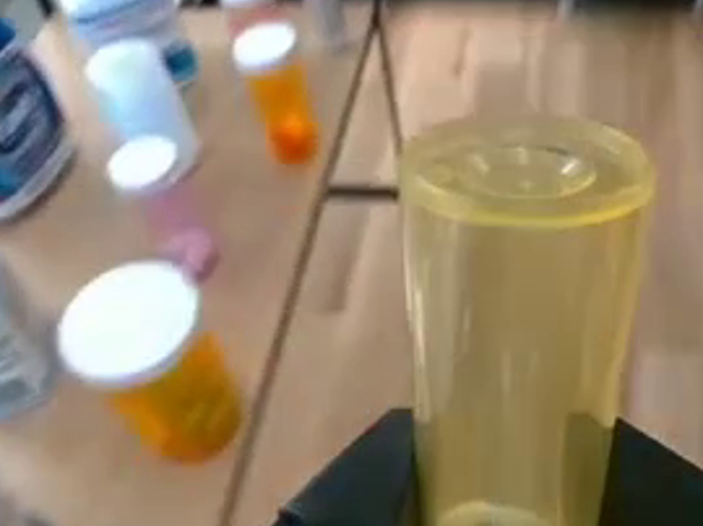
If this photo were converted to a disparity image with closer points shown lighter, which would be darker, the yellowish bottle at pixel (522,186) or the white cap at pixel (128,326)?

the white cap

Would pushing the white cap at pixel (128,326) toward the yellowish bottle at pixel (522,186) send it rightward in this image?

yes

If the image were rotated a full 360 degrees, which side would the yellowish bottle at pixel (522,186) be on, right or left?

right

Swinging the camera right or left: which one points it more away from the white cap at pixel (128,326)?

right

With only the camera's flash as light, would the small pink bottle at pixel (147,167) receive less flash light than the yellowish bottle at pixel (522,186)?

yes

